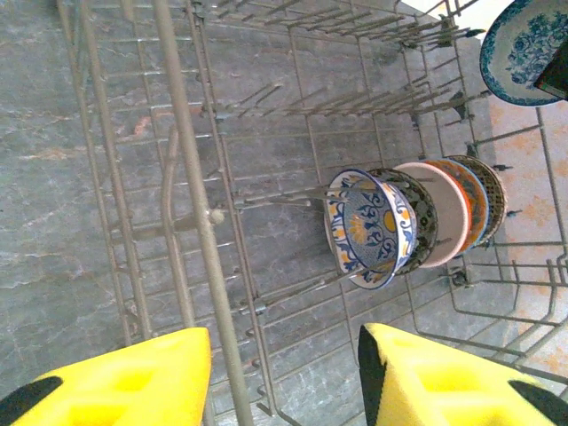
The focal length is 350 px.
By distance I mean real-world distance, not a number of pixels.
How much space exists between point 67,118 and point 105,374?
29.6cm

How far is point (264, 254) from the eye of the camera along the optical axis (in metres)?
0.382

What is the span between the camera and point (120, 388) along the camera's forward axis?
0.238 ft

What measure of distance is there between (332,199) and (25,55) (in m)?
0.310

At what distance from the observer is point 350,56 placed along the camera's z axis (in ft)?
1.621

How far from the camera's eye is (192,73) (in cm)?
36.5

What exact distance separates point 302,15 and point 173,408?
49.2cm

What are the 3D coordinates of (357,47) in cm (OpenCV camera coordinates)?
(11.3, -24.2, 50.5)

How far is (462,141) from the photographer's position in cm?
62.0

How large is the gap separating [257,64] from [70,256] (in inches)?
11.21

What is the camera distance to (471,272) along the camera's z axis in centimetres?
58.4

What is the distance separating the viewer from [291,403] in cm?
37.6

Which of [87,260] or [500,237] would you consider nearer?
[87,260]

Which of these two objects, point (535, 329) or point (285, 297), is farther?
point (535, 329)

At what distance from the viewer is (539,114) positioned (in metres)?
0.661

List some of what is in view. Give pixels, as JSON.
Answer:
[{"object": "grey wire dish rack", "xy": [213, 216]}]

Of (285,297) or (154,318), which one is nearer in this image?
(154,318)

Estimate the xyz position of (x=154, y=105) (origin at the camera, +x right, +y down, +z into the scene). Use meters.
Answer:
(-0.122, -0.106, 0.340)
